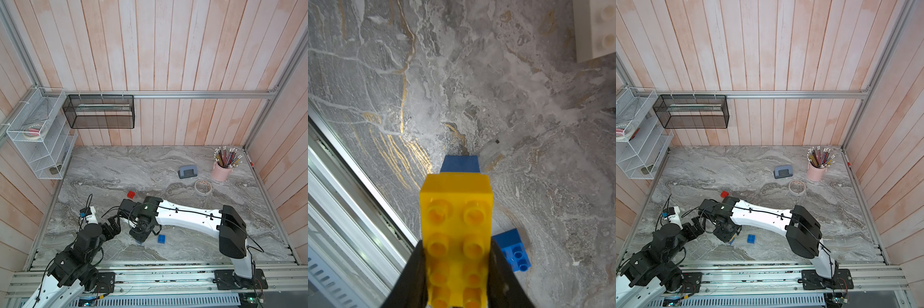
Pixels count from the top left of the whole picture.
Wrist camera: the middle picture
Q1. Give the end-effector-frame move to the small blue brick at pixel column 513, row 250, all three parts. Use mm. No need to be exact. Answer in JSON. Positive means right and down and forward.
A1. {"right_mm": 55, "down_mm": 74, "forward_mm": 53}

Q2. the long yellow lego brick at pixel column 455, row 213 less than 54 mm from the end effector fingertips
Answer in JSON.
A2. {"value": true}

